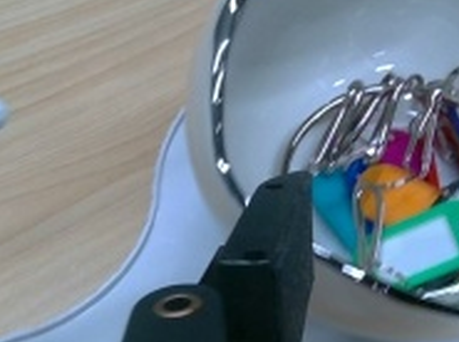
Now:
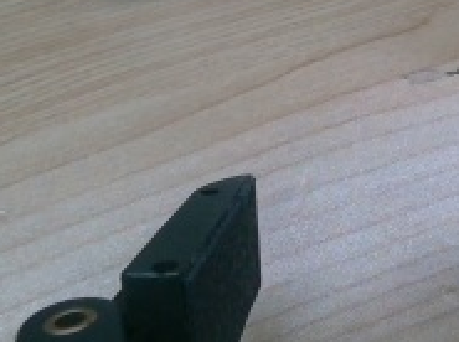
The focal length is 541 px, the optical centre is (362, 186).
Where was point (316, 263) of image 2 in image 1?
out of view
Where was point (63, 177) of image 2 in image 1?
out of view
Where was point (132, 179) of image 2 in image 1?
out of view
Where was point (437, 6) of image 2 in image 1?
out of view
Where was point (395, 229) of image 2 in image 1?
out of view
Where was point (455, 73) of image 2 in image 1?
out of view
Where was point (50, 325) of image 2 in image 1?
on the gripper
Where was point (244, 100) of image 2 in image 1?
out of view
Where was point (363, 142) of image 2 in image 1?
out of view
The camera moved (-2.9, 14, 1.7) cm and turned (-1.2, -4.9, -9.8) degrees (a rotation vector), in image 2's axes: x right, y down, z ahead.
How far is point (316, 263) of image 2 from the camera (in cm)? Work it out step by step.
In image 1: out of view, so can't triangulate
Estimated depth ≈ 12.0 cm
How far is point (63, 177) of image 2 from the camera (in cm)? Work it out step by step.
In image 1: out of view, so can't triangulate
Estimated depth ≈ 12.6 cm
